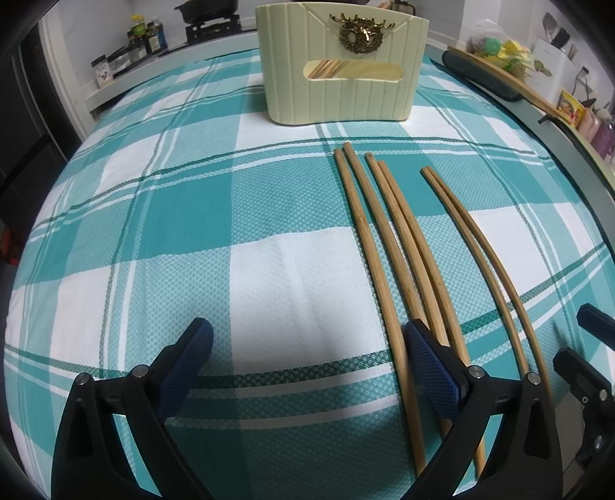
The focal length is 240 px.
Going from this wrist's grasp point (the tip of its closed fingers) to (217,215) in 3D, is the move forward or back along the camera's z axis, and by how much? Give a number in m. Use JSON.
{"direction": "forward", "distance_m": 0.020}

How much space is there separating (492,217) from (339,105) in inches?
6.66

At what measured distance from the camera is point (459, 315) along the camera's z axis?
11.1 centimetres

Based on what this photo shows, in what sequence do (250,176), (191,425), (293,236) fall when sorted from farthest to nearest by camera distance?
(250,176) > (293,236) > (191,425)

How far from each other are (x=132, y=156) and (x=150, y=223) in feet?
0.446

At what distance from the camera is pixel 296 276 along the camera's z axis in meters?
0.126

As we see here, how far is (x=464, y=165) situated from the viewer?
0.178 meters

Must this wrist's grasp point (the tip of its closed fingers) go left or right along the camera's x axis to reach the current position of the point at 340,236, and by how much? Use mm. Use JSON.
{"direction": "right", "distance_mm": 21}

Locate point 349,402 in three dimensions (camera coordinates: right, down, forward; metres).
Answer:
(0.020, 0.068, 0.092)

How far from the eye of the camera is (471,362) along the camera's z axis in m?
0.096

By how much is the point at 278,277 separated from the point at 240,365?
0.051 metres

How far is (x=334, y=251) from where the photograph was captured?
5.27 inches

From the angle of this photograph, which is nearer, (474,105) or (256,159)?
(256,159)

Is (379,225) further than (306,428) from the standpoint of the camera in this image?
Yes

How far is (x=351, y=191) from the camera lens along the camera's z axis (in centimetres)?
15.4

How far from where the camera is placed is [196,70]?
1.236 ft

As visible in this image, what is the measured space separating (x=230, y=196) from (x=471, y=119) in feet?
1.097

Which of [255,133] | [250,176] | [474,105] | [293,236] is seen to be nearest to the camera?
[293,236]

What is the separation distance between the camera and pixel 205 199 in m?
0.159

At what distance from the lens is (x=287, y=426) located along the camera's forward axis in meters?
0.087

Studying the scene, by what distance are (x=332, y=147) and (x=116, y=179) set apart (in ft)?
0.741

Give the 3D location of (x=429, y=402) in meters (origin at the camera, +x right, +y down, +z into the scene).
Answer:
(0.061, 0.072, 0.088)

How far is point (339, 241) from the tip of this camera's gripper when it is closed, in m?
0.047

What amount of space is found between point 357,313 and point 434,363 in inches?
1.91

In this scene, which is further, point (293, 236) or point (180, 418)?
point (293, 236)

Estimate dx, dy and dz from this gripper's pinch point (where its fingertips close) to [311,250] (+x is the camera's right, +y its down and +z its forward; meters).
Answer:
(0.004, -0.037, 0.004)

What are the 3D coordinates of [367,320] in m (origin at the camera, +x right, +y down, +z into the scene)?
(0.031, 0.033, 0.112)
